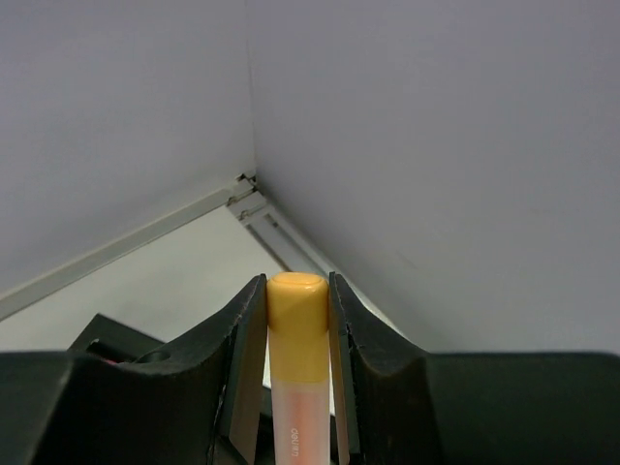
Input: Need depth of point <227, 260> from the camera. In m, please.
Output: around 0.433 m
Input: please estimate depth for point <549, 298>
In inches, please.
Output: around 10.1 in
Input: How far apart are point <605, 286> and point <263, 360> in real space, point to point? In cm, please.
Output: around 21.3 cm
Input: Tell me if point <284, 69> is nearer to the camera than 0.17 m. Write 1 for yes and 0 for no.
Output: 0
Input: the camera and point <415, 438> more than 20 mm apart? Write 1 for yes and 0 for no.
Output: 1
